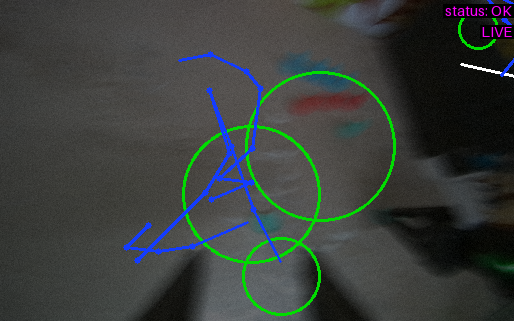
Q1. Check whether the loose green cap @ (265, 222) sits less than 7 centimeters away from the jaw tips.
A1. no

